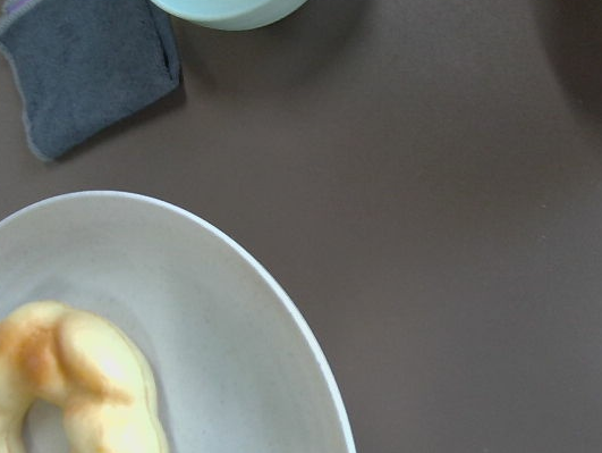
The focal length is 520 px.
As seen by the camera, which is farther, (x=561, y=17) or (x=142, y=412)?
(x=561, y=17)

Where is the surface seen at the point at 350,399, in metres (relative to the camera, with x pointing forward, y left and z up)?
(0.293, -0.028, -0.096)

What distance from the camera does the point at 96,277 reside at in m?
0.20

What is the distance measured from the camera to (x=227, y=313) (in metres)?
0.19

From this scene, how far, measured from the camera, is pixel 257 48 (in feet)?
1.07

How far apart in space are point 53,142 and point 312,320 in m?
0.22

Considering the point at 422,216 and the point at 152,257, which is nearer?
the point at 152,257

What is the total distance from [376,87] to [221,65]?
104mm

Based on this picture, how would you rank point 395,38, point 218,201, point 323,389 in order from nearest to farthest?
point 323,389 < point 395,38 < point 218,201

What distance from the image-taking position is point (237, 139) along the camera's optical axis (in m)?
0.33

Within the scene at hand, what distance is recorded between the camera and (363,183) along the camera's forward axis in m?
0.30

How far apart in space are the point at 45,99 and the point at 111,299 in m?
0.23

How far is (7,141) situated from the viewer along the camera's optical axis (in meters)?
0.40

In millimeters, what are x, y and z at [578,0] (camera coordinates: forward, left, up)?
(265, -143, 116)

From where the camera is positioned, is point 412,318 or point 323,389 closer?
point 323,389

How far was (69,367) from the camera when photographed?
18.7 cm

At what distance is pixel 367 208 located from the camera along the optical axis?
0.30 m

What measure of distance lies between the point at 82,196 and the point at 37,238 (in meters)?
0.03

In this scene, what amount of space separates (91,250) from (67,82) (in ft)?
0.72

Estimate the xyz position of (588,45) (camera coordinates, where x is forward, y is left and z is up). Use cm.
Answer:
(26.2, -14.7, 9.2)

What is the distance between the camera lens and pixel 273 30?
0.32m

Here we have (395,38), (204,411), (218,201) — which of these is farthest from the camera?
(218,201)

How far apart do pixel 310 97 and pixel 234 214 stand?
3.34 inches
